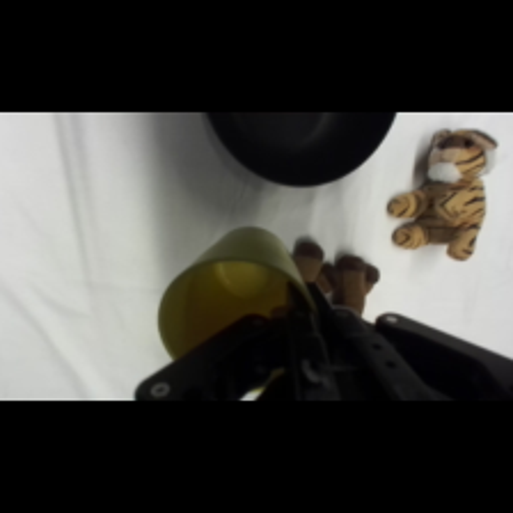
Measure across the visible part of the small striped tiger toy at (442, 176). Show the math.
Actual span ~ 12.4 cm
Edges: (428, 244), (452, 132)
Span in pixels = sqrt((452 - 428)**2 + (244 - 132)**2) = 115 px
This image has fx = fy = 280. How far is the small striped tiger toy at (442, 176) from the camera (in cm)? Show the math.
Distance = focal length * actual span / span in pixels = 280 * 12.4 / 115 = 30.2 cm
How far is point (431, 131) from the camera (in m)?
0.322
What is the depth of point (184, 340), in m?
0.152
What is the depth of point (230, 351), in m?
0.097
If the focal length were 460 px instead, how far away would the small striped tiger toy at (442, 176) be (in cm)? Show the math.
Distance = focal length * actual span / span in pixels = 460 * 12.4 / 115 = 49.6 cm
